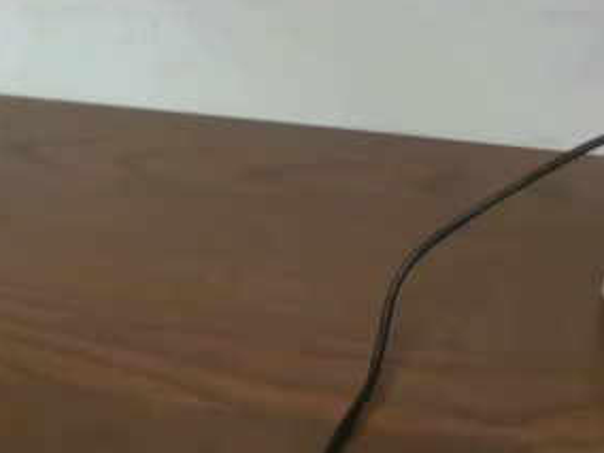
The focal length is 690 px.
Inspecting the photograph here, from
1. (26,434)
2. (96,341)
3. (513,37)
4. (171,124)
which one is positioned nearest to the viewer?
(26,434)

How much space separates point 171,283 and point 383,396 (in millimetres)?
147

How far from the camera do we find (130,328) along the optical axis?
0.37 m

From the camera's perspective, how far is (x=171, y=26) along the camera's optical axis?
1.952 ft

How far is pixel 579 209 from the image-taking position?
501 millimetres

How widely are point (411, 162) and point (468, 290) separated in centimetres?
17.4

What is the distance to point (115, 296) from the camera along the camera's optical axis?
39.5 cm

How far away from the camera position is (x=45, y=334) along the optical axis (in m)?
0.37

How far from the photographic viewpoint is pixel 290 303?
0.40 m

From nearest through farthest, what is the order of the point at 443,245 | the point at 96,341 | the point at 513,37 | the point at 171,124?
the point at 96,341
the point at 443,245
the point at 513,37
the point at 171,124

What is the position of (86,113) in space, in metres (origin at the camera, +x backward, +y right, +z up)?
(-0.622, -0.191, 0.100)

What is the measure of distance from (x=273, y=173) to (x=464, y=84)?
18.6 cm

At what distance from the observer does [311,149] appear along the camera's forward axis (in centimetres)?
57.4

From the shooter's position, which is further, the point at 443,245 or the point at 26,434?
the point at 443,245

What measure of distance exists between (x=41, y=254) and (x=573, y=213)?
36.4 cm

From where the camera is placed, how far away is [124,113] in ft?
2.05

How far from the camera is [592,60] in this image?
0.56 meters

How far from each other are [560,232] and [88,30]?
426mm

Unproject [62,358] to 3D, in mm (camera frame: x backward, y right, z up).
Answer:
(-351, -120, -67)

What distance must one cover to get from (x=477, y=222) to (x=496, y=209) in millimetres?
26

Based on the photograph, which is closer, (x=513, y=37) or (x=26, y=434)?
(x=26, y=434)

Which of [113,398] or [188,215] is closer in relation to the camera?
[113,398]

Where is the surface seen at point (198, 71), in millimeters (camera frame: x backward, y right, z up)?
(-612, -90, 136)
